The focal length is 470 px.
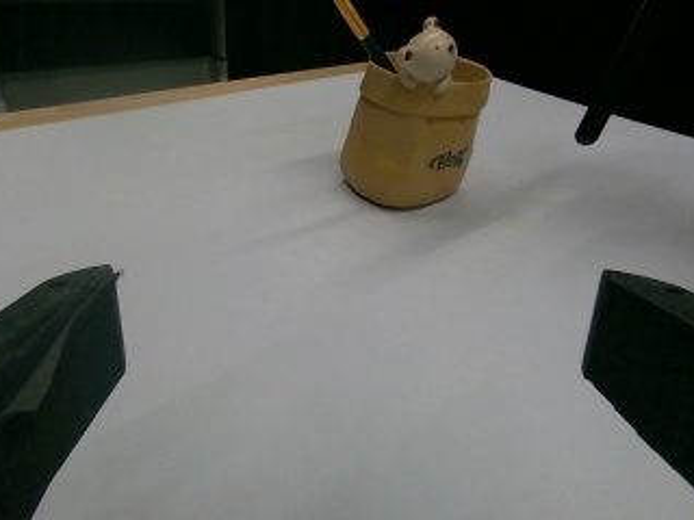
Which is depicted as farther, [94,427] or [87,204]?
[87,204]

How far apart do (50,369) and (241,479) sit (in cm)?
10.0

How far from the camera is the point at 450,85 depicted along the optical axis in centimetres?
25.7

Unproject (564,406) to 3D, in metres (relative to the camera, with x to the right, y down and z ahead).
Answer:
(0.084, 0.057, 0.189)

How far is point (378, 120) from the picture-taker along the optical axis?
0.899ft

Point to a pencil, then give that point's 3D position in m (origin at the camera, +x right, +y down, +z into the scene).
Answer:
[356,24], at (0.005, -0.132, 0.265)

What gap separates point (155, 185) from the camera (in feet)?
0.946

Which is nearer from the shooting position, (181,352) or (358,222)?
(181,352)

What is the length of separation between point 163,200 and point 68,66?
1477mm

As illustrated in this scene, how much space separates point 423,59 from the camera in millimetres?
239

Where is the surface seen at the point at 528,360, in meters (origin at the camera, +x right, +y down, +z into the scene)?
(0.076, 0.043, 0.206)

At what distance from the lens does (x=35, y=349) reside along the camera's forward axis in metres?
0.059

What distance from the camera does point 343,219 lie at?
0.920 ft

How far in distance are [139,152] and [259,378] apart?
0.718 feet

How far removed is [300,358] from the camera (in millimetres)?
189

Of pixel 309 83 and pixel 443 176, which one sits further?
pixel 309 83

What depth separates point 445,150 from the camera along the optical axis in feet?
0.917

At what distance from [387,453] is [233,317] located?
86 mm
